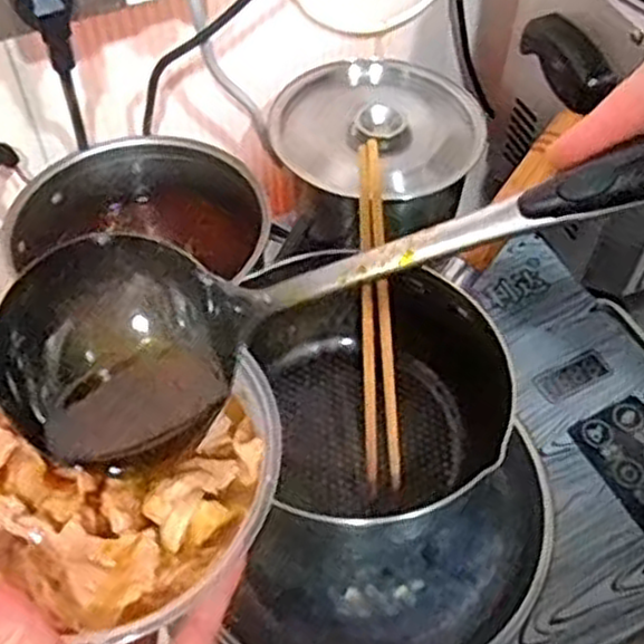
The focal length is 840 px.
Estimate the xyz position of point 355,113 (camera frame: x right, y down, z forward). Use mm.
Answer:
(28, -174, 687)

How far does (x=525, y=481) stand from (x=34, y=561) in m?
0.314

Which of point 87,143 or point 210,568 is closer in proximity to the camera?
point 210,568

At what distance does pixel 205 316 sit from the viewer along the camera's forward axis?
34.7 cm

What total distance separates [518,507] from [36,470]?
0.299m

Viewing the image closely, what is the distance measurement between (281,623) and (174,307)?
22.9 centimetres

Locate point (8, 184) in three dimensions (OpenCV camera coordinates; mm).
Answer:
(-246, -109, 671)

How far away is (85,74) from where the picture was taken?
635 mm

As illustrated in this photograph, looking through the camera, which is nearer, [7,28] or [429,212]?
[7,28]

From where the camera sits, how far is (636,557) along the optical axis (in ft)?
1.662

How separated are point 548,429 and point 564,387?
0.035 meters

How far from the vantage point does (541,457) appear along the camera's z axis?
1.785 feet

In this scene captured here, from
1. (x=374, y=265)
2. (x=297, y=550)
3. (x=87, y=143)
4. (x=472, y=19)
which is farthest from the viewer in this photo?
(x=472, y=19)

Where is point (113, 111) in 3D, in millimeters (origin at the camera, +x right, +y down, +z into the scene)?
(-166, -169, 671)

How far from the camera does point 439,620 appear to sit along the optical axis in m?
0.484

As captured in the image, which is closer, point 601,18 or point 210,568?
point 210,568

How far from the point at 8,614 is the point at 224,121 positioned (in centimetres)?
51.6

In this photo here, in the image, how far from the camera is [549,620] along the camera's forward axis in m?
0.487

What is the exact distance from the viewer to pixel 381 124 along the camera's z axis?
0.685 meters

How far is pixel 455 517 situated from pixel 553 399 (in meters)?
0.112

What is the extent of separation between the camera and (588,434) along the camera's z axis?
0.552 m

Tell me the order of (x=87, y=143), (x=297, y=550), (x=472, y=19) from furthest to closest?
(x=472, y=19) > (x=87, y=143) > (x=297, y=550)

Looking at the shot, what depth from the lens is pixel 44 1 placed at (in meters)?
0.484
